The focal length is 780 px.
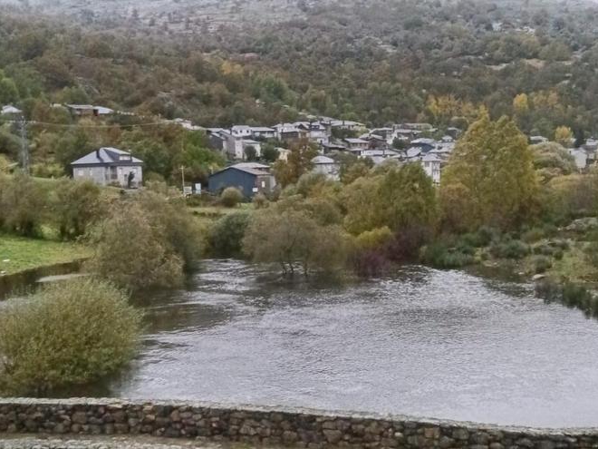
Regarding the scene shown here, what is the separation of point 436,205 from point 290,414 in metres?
34.6

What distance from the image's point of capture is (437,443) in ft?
43.2

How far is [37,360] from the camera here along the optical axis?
750 inches

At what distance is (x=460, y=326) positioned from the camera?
90.6 ft

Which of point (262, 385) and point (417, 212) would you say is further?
point (417, 212)

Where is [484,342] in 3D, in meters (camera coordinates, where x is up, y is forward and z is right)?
(-3.77, 25.25, 5.92)

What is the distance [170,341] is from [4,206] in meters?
26.5

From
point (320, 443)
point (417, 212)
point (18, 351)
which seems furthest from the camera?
point (417, 212)

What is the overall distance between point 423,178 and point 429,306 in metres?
16.1

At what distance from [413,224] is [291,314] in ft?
58.2

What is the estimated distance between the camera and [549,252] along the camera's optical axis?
1678 inches

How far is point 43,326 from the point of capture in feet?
63.7

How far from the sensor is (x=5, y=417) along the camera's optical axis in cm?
1446

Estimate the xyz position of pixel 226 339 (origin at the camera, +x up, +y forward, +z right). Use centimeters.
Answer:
(-384, 2597, -243)

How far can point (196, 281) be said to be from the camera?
38508 mm

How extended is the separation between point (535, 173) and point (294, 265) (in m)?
18.6

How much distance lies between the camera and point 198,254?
140 ft

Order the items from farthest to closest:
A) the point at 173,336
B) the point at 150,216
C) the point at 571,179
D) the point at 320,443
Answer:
the point at 571,179 → the point at 150,216 → the point at 173,336 → the point at 320,443

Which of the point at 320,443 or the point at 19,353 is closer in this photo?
the point at 320,443

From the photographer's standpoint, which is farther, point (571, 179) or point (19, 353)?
point (571, 179)

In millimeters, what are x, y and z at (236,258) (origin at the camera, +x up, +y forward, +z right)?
(-2086, 47225, -3817)

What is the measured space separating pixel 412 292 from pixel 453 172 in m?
17.5

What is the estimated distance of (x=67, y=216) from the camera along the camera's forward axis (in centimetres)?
4834
